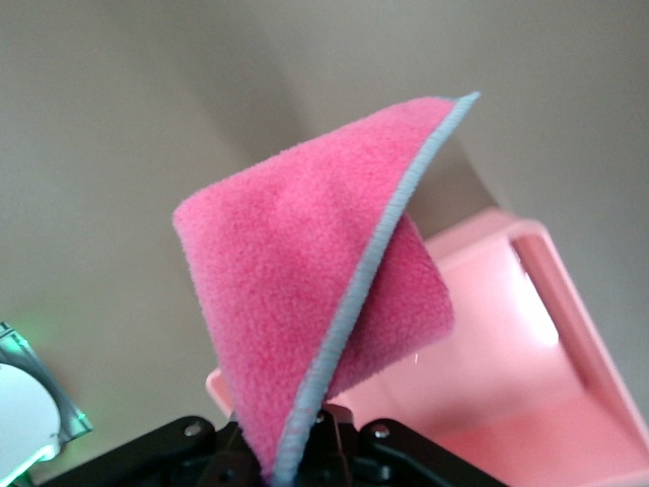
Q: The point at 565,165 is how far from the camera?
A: 13.7 inches or so.
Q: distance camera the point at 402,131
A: Somewhere near 5.8 inches.
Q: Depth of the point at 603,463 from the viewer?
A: The point at 603,463 sits about 12.9 inches away.
